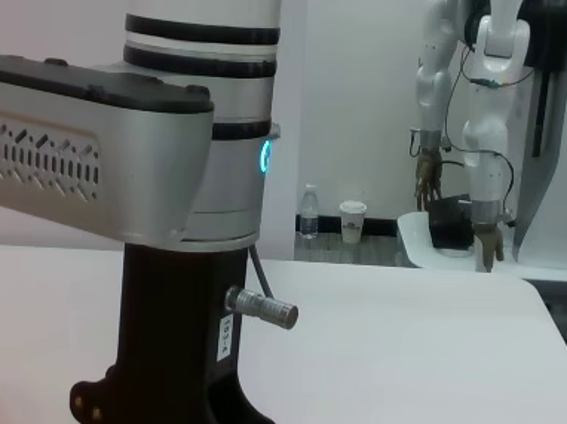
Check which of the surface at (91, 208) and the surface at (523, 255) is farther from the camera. the surface at (523, 255)
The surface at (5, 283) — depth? 2.3 ft
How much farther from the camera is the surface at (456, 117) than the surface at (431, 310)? 5.5 ft
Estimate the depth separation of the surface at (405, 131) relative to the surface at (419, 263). 2.3 ft
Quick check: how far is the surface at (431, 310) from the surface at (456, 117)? 5.7 ft
